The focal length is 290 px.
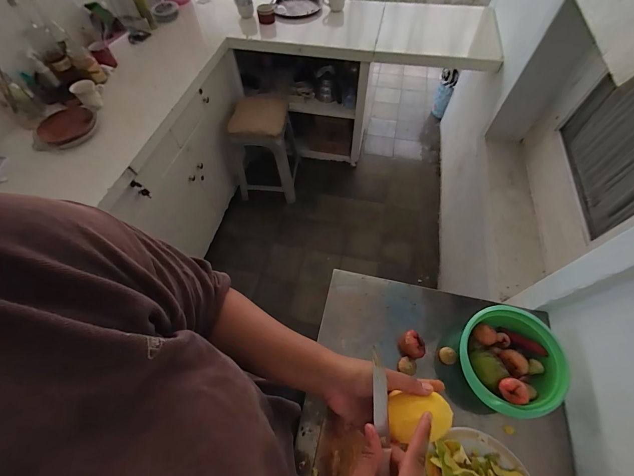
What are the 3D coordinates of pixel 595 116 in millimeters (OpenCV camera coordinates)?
(786, -342, 808)

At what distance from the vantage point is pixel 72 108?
1064 millimetres

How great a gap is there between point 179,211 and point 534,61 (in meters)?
1.476

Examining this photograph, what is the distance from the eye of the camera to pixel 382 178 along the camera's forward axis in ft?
6.179

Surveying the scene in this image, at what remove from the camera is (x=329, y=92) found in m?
1.611

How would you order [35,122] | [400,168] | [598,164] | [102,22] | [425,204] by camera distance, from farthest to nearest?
[400,168] → [425,204] → [102,22] → [35,122] → [598,164]

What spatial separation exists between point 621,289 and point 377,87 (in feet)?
7.594

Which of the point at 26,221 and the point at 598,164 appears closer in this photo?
the point at 26,221

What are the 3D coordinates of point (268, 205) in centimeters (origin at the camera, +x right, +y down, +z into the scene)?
(-30.2, -20.0, 176.9)

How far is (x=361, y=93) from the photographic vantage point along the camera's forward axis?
1491mm

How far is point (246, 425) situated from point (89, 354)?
5.55 inches

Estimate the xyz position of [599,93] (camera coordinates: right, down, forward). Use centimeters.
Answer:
(78.9, -40.3, 79.9)

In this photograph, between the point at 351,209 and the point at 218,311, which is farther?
the point at 351,209

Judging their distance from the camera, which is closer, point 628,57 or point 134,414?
point 134,414

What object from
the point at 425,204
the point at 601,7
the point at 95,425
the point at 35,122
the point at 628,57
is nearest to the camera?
the point at 95,425

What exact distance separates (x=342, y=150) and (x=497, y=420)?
155.5cm

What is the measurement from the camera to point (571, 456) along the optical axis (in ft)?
1.695

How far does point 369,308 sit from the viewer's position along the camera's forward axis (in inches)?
27.00

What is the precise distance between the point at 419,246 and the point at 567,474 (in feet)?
3.778

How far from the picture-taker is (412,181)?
6.033 feet

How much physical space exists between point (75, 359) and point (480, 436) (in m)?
0.656

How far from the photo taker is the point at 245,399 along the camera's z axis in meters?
0.261

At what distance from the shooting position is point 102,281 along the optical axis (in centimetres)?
19.1
